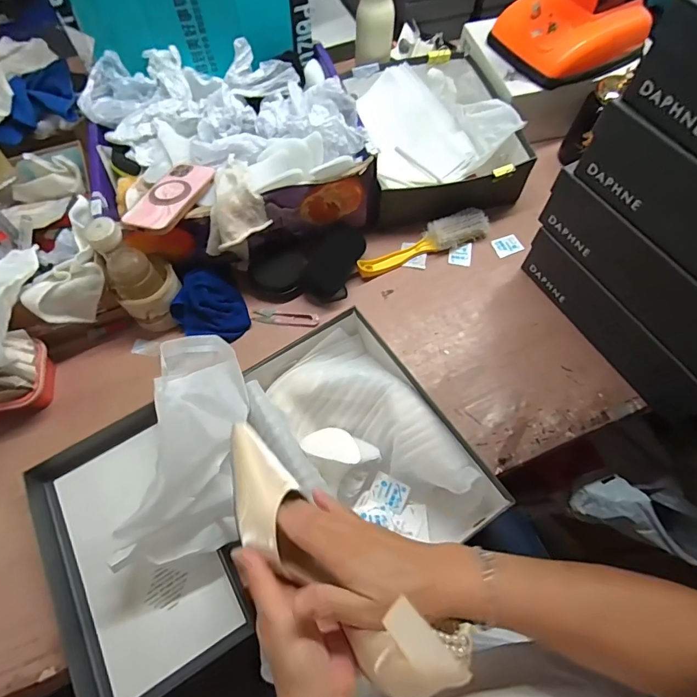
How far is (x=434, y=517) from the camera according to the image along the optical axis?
1.752ft

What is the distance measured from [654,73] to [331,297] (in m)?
0.449

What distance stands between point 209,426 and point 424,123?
0.647m

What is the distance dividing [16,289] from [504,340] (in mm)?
668

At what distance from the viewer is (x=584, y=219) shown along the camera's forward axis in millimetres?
544

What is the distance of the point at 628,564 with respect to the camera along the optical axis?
0.868 metres

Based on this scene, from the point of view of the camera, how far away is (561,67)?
0.683 m

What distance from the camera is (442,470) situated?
1.611 feet

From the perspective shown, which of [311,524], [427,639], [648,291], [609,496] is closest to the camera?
[427,639]

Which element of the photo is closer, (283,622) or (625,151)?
(283,622)

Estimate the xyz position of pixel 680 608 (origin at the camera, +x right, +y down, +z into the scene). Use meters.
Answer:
(0.236, 0.185, 0.327)

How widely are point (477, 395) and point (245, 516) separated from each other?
1.186ft

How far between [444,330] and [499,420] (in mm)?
151

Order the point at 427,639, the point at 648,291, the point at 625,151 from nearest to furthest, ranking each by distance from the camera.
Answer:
the point at 427,639, the point at 625,151, the point at 648,291

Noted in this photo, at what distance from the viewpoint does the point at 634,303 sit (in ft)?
1.776

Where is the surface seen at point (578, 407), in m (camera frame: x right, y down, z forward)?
(0.307, 0.078, 0.598)

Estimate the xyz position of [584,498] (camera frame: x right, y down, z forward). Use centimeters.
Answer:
(34.9, 22.2, 66.7)

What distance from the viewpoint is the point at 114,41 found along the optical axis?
0.619m

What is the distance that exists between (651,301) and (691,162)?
0.169 metres

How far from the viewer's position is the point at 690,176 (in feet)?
1.351

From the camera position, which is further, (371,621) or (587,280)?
(587,280)

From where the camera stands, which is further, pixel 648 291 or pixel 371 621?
pixel 648 291

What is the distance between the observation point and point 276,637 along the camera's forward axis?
31.6 centimetres
